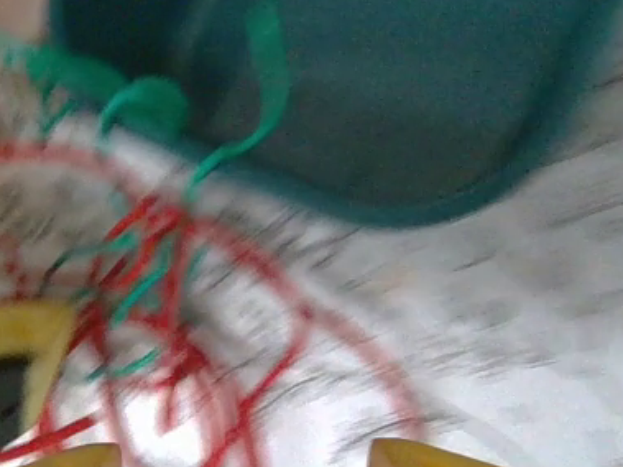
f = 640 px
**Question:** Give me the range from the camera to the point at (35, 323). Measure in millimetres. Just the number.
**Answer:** 189

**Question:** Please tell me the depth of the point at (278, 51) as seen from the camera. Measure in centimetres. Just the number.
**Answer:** 24.2

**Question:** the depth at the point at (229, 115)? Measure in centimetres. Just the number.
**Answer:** 24.3

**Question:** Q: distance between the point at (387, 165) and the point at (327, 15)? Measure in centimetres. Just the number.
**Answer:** 6.3

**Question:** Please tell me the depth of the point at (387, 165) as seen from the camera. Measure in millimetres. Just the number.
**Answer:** 224

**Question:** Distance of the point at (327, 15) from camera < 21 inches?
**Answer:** yes

